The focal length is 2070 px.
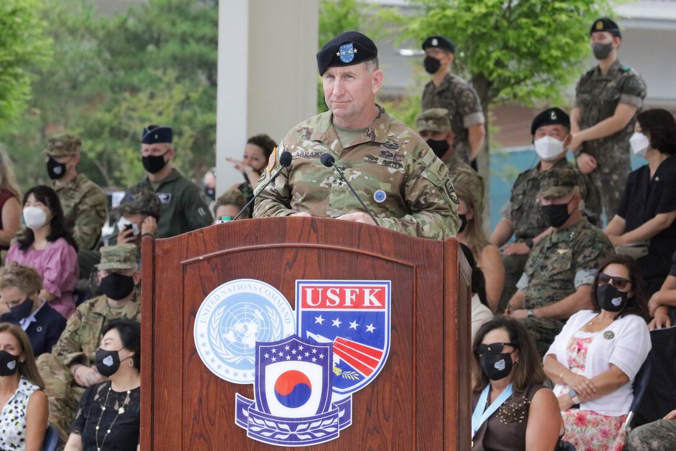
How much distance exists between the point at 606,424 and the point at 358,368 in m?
4.81

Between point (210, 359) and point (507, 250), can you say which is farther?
point (507, 250)

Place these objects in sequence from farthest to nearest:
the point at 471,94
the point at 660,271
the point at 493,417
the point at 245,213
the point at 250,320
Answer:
1. the point at 471,94
2. the point at 660,271
3. the point at 245,213
4. the point at 493,417
5. the point at 250,320

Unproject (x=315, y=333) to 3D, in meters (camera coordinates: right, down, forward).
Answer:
(-0.05, 0.24, 4.63)

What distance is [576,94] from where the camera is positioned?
15.4 metres

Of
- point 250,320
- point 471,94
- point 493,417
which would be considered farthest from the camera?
point 471,94

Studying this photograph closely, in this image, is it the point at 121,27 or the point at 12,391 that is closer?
the point at 12,391

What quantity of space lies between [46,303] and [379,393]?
7975mm

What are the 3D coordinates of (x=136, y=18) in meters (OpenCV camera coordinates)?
(-4.08, -4.19, 41.84)

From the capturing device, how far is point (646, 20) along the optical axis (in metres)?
36.8

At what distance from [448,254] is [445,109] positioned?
11024 mm

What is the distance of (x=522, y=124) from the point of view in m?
40.2

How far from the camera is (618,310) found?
9656 millimetres

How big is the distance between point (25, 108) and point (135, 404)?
2825 cm

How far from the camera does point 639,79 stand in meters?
14.6

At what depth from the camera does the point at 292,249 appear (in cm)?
472

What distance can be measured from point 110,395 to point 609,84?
20.0ft

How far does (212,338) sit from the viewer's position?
471 cm

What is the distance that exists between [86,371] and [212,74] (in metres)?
30.9

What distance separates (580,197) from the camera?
39.0 ft

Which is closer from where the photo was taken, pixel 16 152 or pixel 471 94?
pixel 471 94

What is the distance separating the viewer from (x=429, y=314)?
4.68m

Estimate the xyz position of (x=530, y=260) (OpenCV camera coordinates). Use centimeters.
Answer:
(111, 20, 1188)
